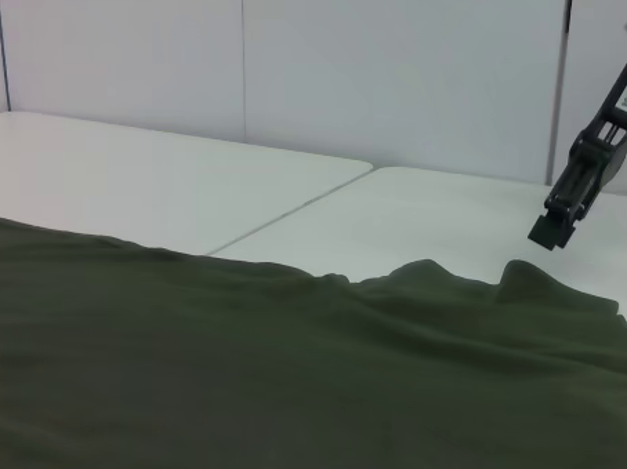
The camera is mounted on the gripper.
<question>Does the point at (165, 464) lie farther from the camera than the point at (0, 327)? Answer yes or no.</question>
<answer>no</answer>
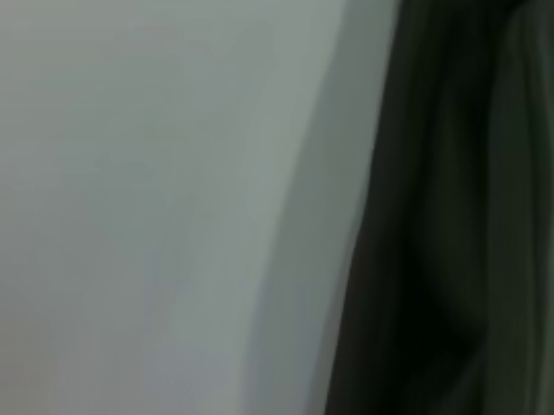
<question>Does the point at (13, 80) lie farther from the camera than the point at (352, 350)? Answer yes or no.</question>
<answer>no</answer>
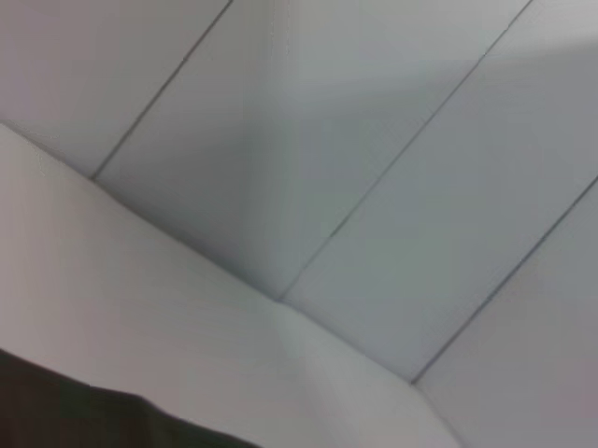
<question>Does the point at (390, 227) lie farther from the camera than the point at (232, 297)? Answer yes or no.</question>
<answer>yes</answer>
